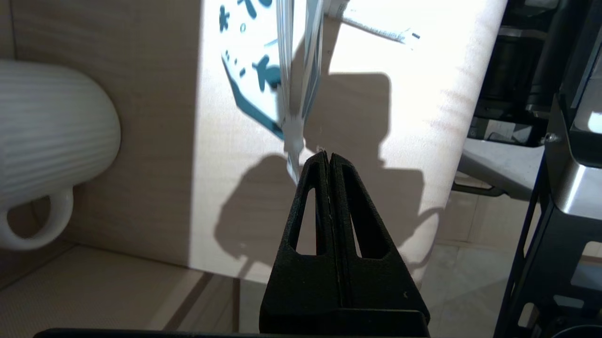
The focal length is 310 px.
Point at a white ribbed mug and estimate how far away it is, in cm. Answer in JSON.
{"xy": [59, 121], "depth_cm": 19.1}
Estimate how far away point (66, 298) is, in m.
0.22
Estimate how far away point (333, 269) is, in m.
0.08
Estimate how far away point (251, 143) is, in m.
0.23
